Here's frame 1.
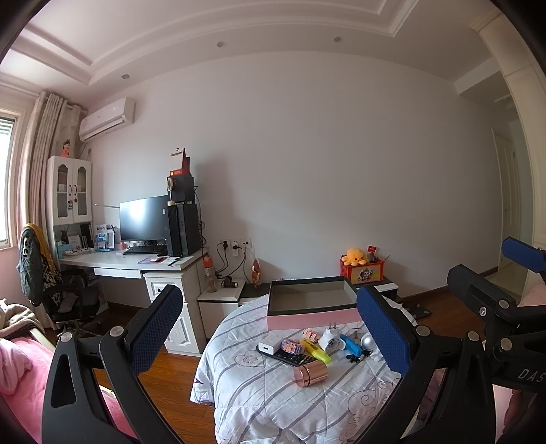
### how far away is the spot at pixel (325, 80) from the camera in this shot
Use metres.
~1.56 m

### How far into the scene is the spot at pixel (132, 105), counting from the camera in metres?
~1.61 m

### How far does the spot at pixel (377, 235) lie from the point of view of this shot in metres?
~1.64 m

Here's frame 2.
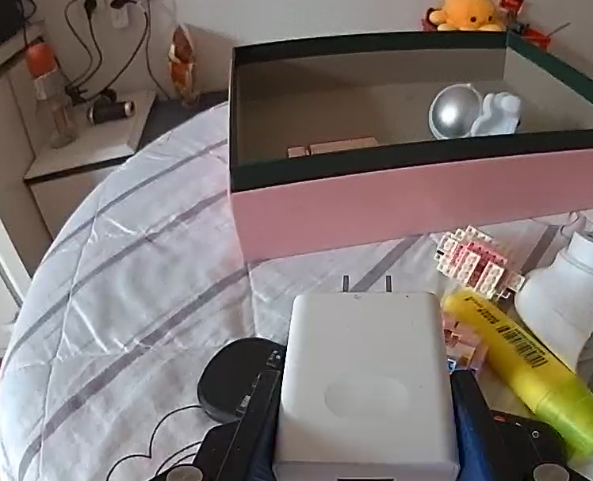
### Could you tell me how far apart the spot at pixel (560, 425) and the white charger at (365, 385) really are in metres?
~0.11 m

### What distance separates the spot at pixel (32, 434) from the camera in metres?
~0.19 m

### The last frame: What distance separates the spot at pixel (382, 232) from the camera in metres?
~0.27 m

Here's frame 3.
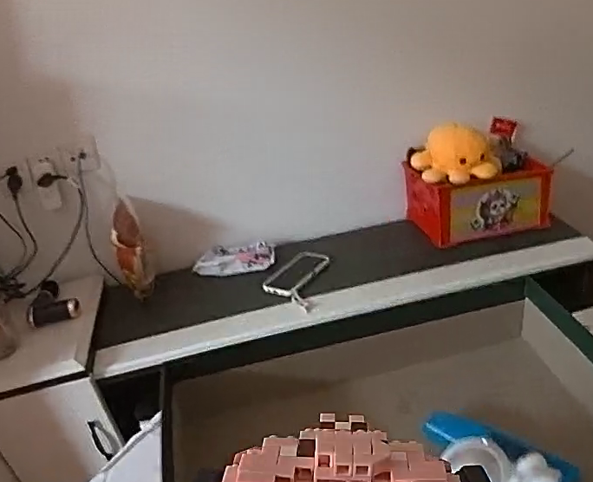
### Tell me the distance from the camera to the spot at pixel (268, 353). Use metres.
~0.36 m

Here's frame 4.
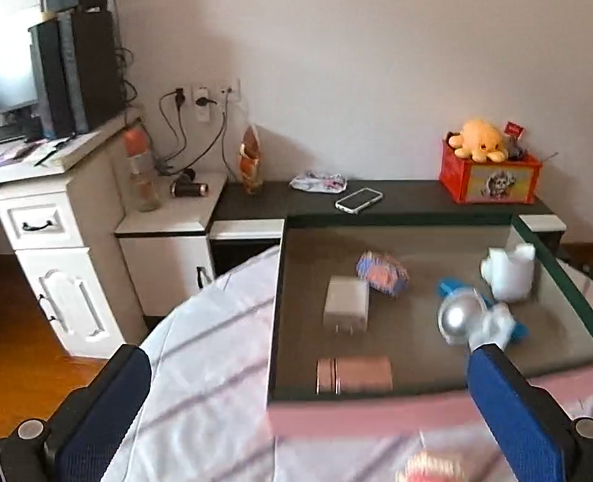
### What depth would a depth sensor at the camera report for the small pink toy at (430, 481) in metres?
~0.19 m

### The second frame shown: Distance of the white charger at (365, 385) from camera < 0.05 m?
no

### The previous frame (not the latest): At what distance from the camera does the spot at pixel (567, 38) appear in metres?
~1.29 m

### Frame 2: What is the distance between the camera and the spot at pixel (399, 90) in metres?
~0.44 m

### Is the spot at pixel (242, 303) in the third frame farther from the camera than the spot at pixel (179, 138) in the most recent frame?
no

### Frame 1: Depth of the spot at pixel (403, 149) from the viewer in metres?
~1.58 m

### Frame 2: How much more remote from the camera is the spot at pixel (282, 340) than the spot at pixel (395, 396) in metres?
~0.12 m

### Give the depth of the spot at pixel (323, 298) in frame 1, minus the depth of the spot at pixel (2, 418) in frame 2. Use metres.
0.47 m

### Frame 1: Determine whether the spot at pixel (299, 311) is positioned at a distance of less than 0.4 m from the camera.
no

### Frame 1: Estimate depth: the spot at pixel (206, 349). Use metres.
~0.46 m

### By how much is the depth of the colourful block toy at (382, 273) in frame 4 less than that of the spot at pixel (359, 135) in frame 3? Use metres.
0.95 m

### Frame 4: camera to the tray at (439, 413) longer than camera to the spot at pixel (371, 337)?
no

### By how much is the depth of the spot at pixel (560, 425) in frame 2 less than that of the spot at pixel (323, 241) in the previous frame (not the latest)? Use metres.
1.17 m

